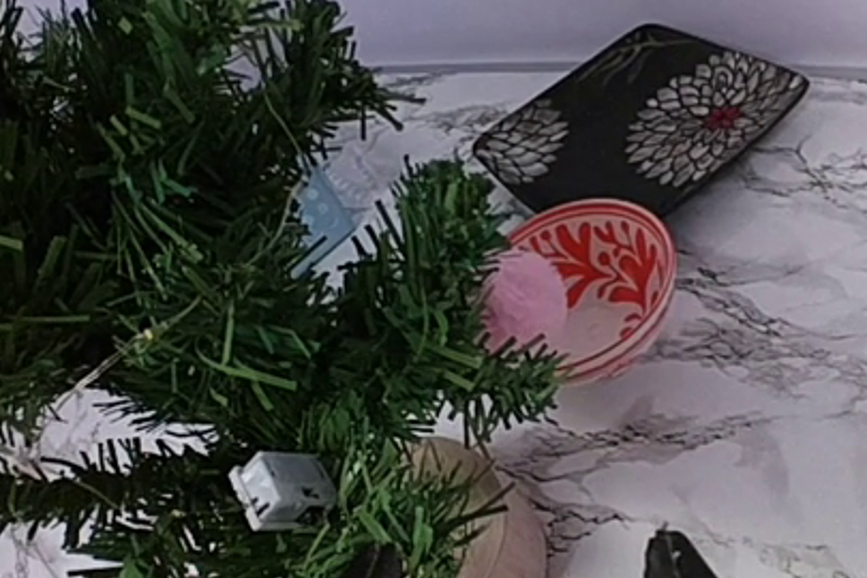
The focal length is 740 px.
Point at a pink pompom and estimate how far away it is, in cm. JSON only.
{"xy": [525, 292], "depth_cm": 30.1}
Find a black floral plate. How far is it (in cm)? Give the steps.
Position in the image: (645, 120)
Edge pixels: (529, 204), (746, 54)
Span in the image = sqrt((746 - 529)^2 + (204 - 54)^2) = 264 px
Actual span ≈ 19.4 cm
Distance = focal length * actual span / span in the image = 740 * 19.4 / 264 = 54.4 cm
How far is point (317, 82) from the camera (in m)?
0.195
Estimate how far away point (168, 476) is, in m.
0.209
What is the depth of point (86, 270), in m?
0.151
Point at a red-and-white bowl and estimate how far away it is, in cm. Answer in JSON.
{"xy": [611, 249], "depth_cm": 41.3}
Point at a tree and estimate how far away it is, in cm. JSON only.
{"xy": [73, 221], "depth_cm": 15.1}
